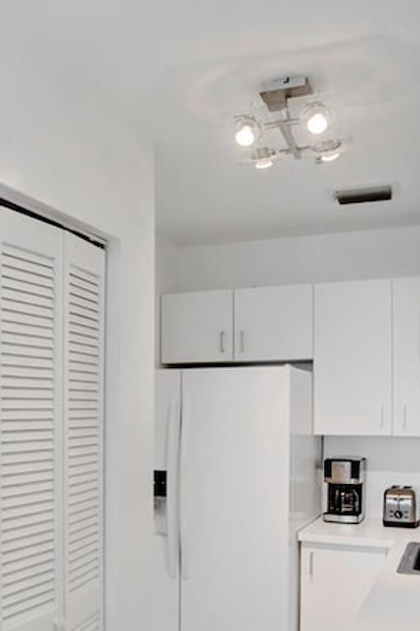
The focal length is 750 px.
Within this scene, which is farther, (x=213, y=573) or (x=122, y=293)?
(x=213, y=573)

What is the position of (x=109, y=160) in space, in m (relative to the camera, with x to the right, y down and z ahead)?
(-0.33, -0.49, 2.46)

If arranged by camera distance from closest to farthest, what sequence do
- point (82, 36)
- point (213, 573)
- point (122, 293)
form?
point (82, 36), point (122, 293), point (213, 573)

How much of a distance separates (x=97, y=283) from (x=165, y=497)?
152 centimetres

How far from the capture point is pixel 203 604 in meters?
3.43

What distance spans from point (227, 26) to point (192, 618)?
102 inches

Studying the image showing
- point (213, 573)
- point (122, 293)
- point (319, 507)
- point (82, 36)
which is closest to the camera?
point (82, 36)

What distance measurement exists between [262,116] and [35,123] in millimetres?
849

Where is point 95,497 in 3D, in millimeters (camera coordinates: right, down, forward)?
(-376, 598, 2365)

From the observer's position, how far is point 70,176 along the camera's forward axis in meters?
2.21

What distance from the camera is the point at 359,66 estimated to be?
2.34 m

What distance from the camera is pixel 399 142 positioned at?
2956 mm

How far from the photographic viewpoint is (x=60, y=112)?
2.19 metres

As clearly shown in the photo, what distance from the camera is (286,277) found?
4.33 m

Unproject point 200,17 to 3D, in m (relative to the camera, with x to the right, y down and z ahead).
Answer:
(-0.03, -0.75, 2.02)

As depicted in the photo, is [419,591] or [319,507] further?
[319,507]

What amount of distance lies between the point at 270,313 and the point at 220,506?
108cm

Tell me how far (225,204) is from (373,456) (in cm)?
160

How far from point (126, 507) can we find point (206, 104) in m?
1.35

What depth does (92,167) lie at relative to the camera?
234cm

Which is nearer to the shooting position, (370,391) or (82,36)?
(82,36)

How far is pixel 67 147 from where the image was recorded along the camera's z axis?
7.27 ft

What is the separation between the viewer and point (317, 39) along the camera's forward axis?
85.0 inches
